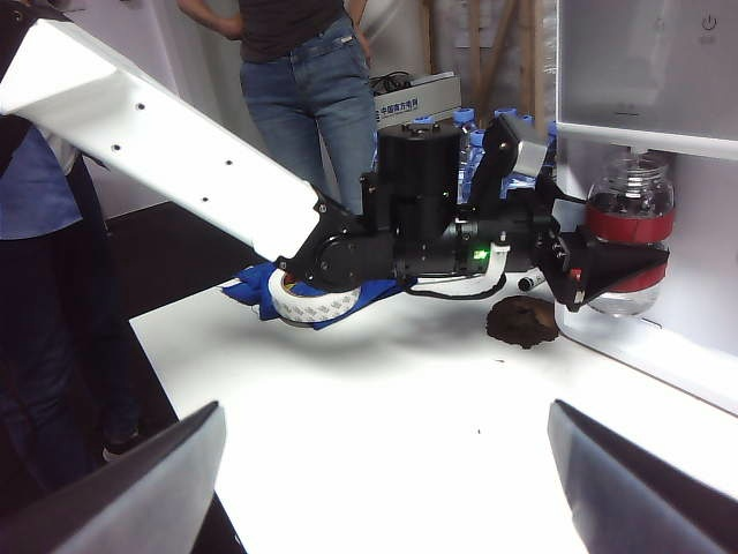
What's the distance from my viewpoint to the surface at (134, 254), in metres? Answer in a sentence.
The range from the camera to the surface at (134, 254) is 2.861m.
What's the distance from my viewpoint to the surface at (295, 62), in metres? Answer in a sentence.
The range from the camera to the surface at (295, 62) is 1.378m.
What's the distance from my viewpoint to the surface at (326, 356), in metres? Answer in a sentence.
The range from the camera to the surface at (326, 356) is 0.592m.
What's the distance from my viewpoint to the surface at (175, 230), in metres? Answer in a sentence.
The range from the camera to the surface at (175, 230) is 3.087m.
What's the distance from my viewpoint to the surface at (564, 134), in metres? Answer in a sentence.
The range from the camera to the surface at (564, 134) is 0.448m.
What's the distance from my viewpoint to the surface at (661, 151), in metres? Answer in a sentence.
The range from the camera to the surface at (661, 151) is 0.415m.
